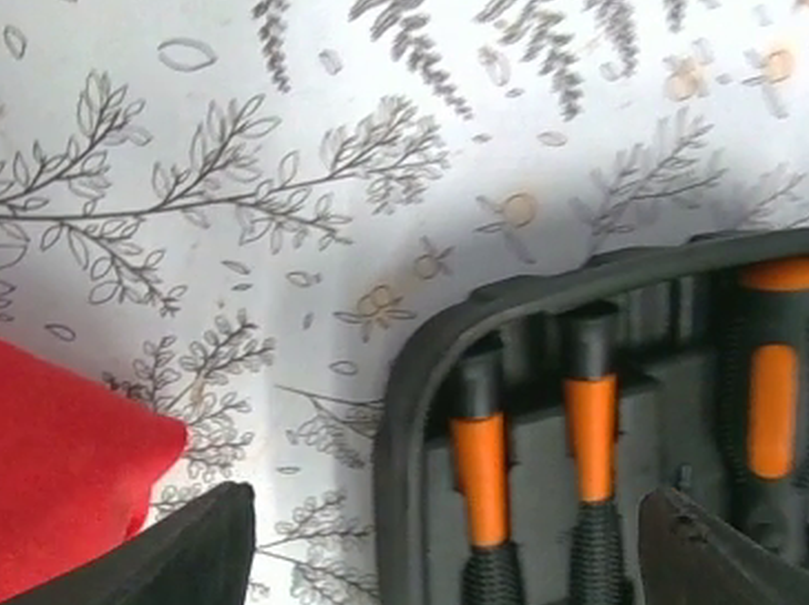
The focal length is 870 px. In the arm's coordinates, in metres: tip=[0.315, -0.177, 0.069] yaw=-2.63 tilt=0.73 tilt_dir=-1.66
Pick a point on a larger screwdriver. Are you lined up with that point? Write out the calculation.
Larger screwdriver: pixel (475, 426)
Spot straight below the gripper: (328, 405)
Error right in the picture ~ 0.024 m
Error up in the picture ~ -0.001 m
Picture right, in the arm's axes = (cos(yaw), sin(yaw)) = (cos(-2.63), sin(-2.63)) = (-0.872, -0.490)
Picture up, in the arm's axes = (-sin(yaw), cos(yaw)) = (0.490, -0.872)
Move = error right * picture right + error up * picture up = 0.024 * (-0.872, -0.490) + (-0.001) * (0.490, -0.872) = (-0.021, -0.011) m
Goal = tip + move = (0.315, -0.177) + (-0.021, -0.011) = (0.294, -0.188) m
Length of the move = sqrt((-0.021)**2 + (-0.011)**2) = 0.024 m
Lined up (within 0.02 m)? 0.024 >= 0.02, so no
